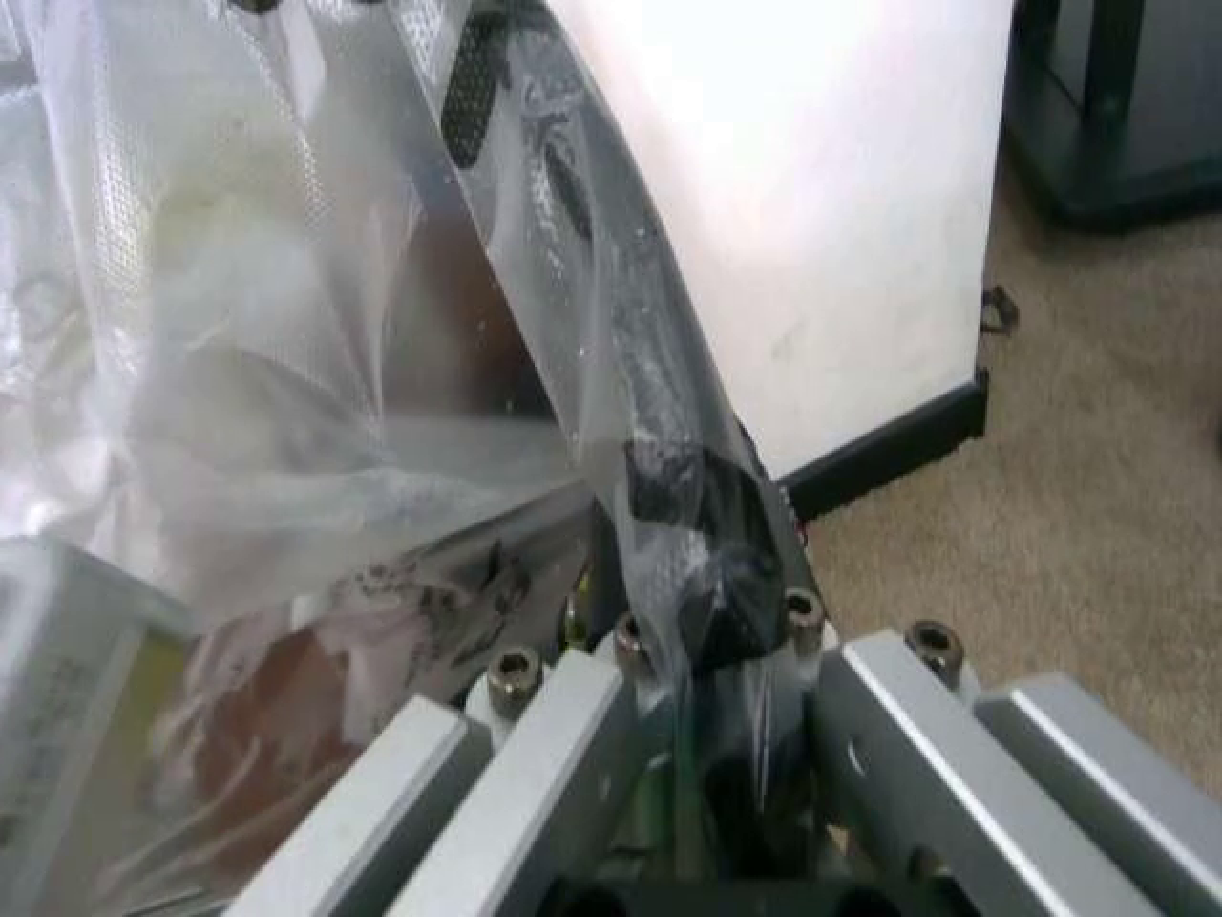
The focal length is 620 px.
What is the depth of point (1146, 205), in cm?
64.1
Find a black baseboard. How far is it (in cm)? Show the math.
Position in the image: (930, 430)
Edges: (882, 426), (908, 473)
Size in pixels = √((908 - 882)² + (473 - 426)²) = 54 px
Real size ≈ 5.0 cm
Depth = focal length × real size / size in pixels = 620 × 5.0 / 54 = 57.4 cm
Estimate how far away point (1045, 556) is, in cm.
49.8
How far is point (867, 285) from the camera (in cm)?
48.1
